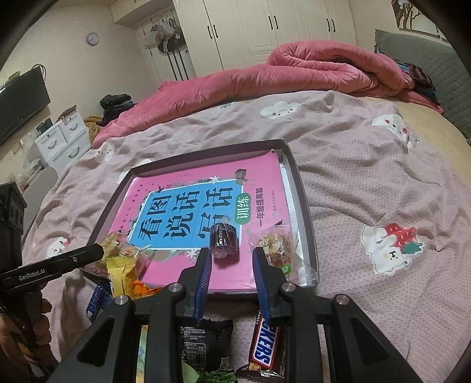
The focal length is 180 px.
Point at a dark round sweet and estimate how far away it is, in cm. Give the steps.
Location: (223, 235)
Edge pixels: (218, 222), (228, 255)
Size in pixels = √((228 − 218)² + (255 − 222)²) = 34 px
Physical size ≈ 3.5 cm
Depth = focal length × physical size / size in pixels = 180 × 3.5 / 34 = 18.5 cm
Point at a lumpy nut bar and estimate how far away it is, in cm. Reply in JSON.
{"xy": [276, 247], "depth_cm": 13.8}
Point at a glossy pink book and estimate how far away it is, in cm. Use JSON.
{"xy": [188, 206], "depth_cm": 24.8}
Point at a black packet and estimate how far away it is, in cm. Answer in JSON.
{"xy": [205, 345], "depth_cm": 10.9}
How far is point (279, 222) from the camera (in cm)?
19.7
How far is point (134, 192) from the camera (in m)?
0.305
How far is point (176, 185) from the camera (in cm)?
29.2
